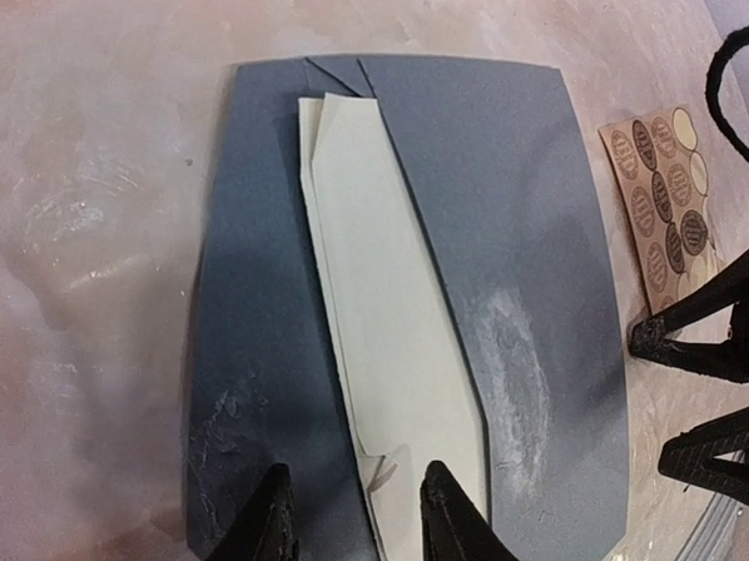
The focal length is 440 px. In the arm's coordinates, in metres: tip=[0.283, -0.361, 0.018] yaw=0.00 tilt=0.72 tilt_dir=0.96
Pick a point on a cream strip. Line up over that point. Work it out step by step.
Cream strip: pixel (376, 311)
Where the gripper would land: (337, 466)
Gap right in the picture ≈ 0.012 m
Gap up in the picture ≈ 0.040 m
Picture right, in the arm's axes = (cos(yaw), sin(yaw)) = (cos(0.00), sin(0.00)) = (1.000, 0.000)
Picture up, in the arm's axes = (-sin(yaw), cos(yaw)) = (0.000, 1.000)
Move = gap right × picture right + gap up × picture up = 0.012 × (1.000, 0.000) + 0.040 × (0.000, 1.000) = (0.012, 0.040) m
Goal = tip + move = (0.283, -0.361) + (0.012, 0.040) = (0.295, -0.321) m
Distance to move = √(0.012² + 0.040²) = 0.042 m
Lined up before the move (within 0.02 m)? 0.042 ≥ 0.02, so no
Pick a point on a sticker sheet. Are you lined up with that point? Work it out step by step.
Sticker sheet: pixel (664, 203)
Where the gripper would land: (337, 466)
Gap right in the picture ≈ 0.183 m
Gap up in the picture ≈ 0.088 m
Picture right, in the arm's axes = (cos(yaw), sin(yaw)) = (cos(0.00), sin(0.00)) = (1.000, 0.000)
Picture up, in the arm's axes = (-sin(yaw), cos(yaw)) = (0.000, 1.000)
Move = gap right × picture right + gap up × picture up = 0.183 × (1.000, 0.000) + 0.088 × (0.000, 1.000) = (0.183, 0.088) m
Goal = tip + move = (0.283, -0.361) + (0.183, 0.088) = (0.466, -0.273) m
Distance to move = √(0.183² + 0.088²) = 0.203 m
Lined up (within 0.02 m)? 0.203 ≥ 0.02, so no
